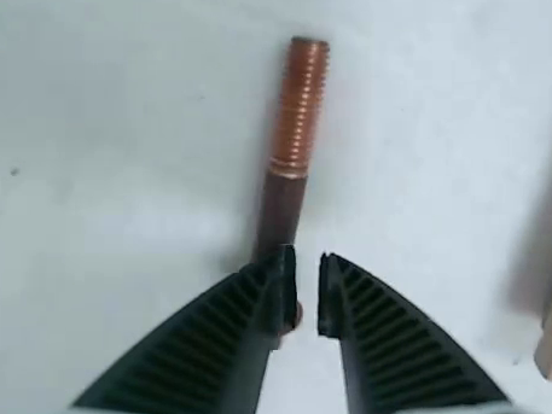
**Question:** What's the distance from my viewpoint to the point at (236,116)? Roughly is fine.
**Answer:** The camera is 138 mm from the point at (236,116).

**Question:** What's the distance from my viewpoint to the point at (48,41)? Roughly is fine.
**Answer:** The camera is 132 mm from the point at (48,41).

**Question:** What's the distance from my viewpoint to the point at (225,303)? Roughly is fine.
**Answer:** The camera is 110 mm from the point at (225,303).

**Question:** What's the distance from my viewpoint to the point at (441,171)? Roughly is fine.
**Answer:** The camera is 145 mm from the point at (441,171).

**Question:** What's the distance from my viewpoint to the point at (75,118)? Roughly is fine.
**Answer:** The camera is 140 mm from the point at (75,118).

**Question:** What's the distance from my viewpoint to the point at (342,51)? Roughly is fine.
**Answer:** The camera is 131 mm from the point at (342,51).

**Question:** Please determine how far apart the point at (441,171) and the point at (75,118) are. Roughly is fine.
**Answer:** Close to 96 mm.

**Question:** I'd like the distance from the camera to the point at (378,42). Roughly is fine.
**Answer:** 128 mm from the camera.

